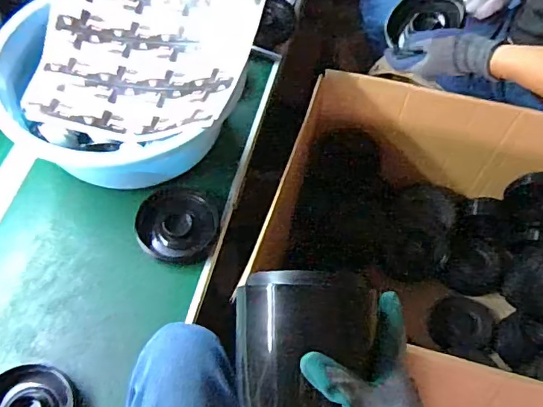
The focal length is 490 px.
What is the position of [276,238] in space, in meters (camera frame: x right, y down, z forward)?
(0.008, 0.077, 1.019)

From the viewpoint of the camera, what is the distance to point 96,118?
0.755m

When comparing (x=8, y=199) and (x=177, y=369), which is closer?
(x=177, y=369)

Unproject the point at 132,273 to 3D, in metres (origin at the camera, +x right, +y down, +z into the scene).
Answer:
(-0.202, 0.104, 0.702)

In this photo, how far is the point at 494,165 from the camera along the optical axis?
991mm

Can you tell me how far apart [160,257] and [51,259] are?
0.157 m

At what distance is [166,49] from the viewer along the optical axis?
801 millimetres

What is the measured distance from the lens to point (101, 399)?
592 mm

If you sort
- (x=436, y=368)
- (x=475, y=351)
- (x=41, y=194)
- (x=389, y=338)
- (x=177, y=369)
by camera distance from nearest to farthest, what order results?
(x=389, y=338), (x=177, y=369), (x=436, y=368), (x=41, y=194), (x=475, y=351)

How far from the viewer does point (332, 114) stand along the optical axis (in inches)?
38.07

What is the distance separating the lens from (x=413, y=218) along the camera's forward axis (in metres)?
1.050

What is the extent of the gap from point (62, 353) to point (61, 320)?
53mm

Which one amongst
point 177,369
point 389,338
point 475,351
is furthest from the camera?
point 475,351

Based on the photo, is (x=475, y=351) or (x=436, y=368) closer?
(x=436, y=368)

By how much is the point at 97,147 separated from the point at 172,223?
0.561ft

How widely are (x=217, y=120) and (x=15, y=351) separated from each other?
410mm

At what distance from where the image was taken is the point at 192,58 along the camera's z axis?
78.8cm

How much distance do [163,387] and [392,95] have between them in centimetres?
70.2

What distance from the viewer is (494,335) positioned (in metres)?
0.967

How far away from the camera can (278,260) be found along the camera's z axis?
1.026m

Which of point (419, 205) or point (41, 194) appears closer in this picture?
point (41, 194)

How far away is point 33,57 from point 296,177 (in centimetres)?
49.8

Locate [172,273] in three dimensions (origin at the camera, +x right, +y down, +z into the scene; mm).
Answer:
(-145, 104, 711)
